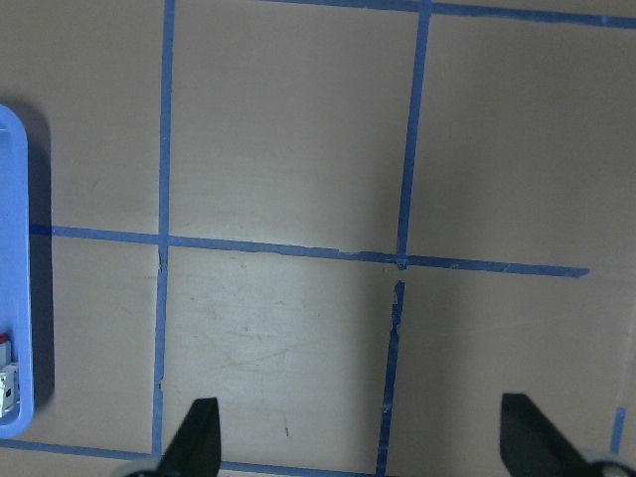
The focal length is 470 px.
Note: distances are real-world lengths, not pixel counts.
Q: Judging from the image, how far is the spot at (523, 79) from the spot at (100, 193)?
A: approx. 41.4 centimetres
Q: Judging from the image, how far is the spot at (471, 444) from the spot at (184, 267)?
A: approx. 34.9 centimetres
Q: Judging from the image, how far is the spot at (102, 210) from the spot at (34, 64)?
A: approx. 14.9 centimetres
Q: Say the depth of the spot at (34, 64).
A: approx. 43.5 centimetres
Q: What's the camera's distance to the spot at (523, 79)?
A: approx. 42.7 centimetres
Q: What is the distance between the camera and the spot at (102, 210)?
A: approx. 45.5 centimetres
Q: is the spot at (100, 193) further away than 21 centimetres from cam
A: yes
